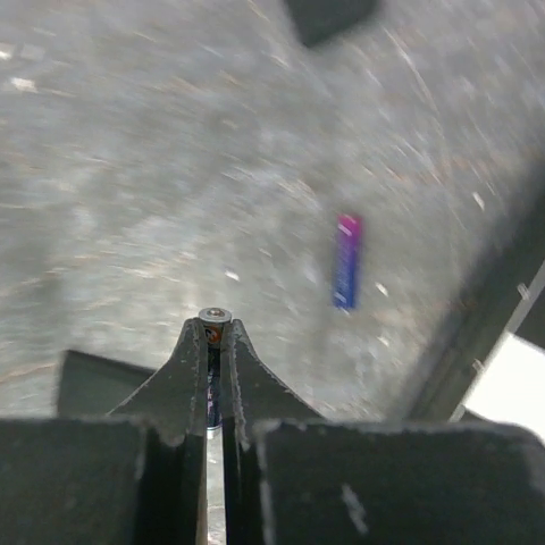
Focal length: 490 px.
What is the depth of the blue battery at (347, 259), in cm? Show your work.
Physical size ≈ 4.3 cm
Opposite edges: (344, 308), (350, 215)
Size in pixels = √((350 − 344)² + (308 − 215)²) = 93 px
Distance = focal length × physical size / size in pixels = 490 × 4.3 / 93 = 22.7 cm
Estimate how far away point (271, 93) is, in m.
0.24
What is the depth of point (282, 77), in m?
0.24
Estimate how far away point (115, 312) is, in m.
0.26
